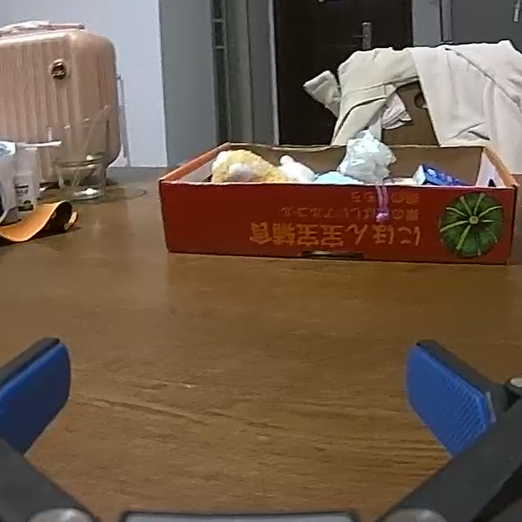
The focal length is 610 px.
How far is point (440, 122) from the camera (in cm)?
133.5
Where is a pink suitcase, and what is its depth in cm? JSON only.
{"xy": [19, 83], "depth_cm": 85.3}
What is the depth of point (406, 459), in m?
0.264
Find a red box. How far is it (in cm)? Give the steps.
Location: (394, 222)
Opposite edges: (160, 199), (515, 205)
Apparent span = sqrt((515 - 160)^2 + (205 - 199)^2) = 355 px
True span: about 32.2 cm
Depth = focal length * true span / apparent span = 610 * 32.2 / 355 = 55.3 cm
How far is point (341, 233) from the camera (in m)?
0.527
